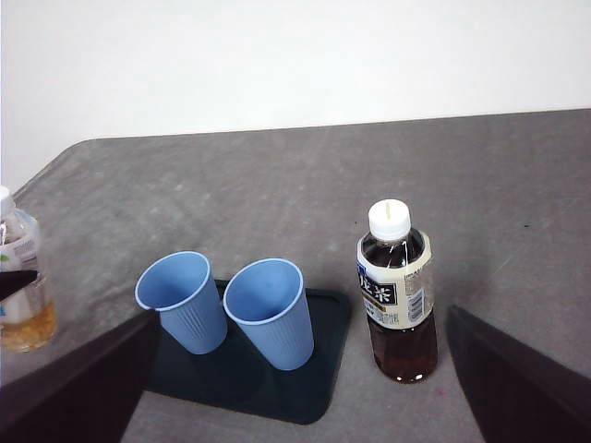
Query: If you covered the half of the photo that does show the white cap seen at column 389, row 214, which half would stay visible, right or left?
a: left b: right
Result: a
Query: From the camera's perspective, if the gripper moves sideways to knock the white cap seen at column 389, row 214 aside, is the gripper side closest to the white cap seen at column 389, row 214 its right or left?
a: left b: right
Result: b
